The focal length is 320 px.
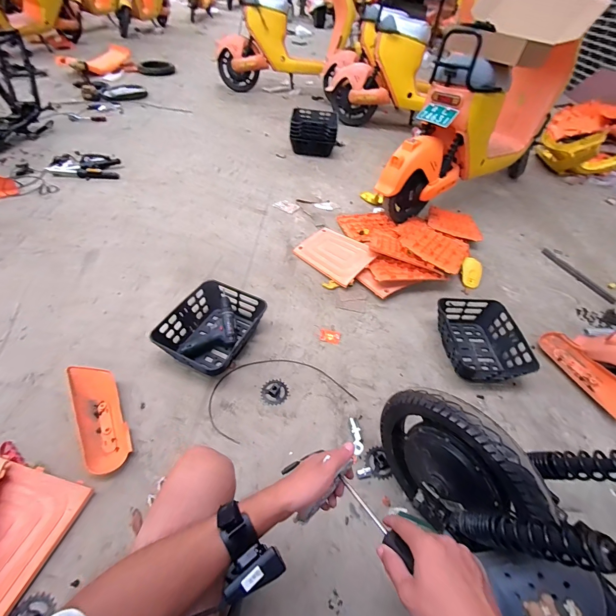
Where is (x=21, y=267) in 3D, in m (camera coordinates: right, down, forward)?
(-1.144, -0.161, 1.267)

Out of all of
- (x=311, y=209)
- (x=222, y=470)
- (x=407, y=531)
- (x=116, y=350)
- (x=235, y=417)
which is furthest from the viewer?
(x=311, y=209)

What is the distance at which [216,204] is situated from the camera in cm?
170.9

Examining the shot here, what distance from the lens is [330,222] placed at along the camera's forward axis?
1667mm

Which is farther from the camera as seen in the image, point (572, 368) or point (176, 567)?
point (572, 368)

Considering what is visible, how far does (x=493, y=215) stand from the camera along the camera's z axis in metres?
1.93

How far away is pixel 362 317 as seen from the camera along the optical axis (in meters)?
1.26

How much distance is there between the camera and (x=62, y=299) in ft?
3.91

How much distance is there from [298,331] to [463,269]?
0.86m

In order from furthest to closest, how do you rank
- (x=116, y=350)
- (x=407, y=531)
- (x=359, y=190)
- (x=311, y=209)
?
(x=359, y=190)
(x=311, y=209)
(x=116, y=350)
(x=407, y=531)

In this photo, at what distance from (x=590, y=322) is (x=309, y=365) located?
1263 mm

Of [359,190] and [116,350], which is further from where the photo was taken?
[359,190]

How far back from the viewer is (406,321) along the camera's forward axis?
1287 mm

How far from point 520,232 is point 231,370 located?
175.8 cm

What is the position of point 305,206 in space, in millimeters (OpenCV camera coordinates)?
(-12, -562, 1757)

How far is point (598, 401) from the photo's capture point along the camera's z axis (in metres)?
1.10

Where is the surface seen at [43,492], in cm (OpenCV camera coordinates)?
(-63.0, 43.9, 75.6)

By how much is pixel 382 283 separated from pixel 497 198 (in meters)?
1.34

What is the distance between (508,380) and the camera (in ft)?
3.69

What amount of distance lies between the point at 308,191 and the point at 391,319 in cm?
98.8

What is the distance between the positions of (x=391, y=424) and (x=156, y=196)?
1.64m

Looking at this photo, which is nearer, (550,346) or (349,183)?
(550,346)

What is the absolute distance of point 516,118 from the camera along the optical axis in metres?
1.79
